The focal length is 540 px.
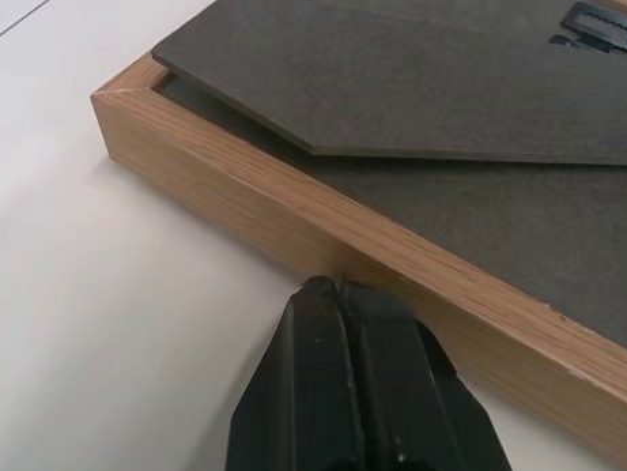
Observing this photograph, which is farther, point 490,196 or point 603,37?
point 603,37

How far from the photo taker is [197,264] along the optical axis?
11.6 centimetres

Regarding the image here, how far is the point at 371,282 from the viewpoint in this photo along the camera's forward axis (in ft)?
0.317

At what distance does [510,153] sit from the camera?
0.107m

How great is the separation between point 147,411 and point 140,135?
0.178 feet

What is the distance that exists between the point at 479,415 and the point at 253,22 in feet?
0.304

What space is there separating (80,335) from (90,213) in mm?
30

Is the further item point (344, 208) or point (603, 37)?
point (603, 37)

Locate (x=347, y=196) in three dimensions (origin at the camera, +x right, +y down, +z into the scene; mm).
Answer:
(6, -7, 100)

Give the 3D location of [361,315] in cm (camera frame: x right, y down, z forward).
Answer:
(0.7, 1.2, 7.9)

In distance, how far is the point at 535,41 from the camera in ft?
0.462

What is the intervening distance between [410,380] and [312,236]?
0.040 m

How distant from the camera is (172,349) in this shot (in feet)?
0.345

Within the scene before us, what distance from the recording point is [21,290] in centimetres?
11.0

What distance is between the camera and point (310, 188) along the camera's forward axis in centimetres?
9.9

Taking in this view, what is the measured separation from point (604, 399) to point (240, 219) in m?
0.070

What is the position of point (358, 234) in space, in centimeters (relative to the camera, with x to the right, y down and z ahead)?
(0.8, 0.0, 9.5)

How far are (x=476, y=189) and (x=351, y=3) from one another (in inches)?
2.65

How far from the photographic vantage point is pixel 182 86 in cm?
11.4

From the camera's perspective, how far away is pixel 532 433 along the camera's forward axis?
10.1cm
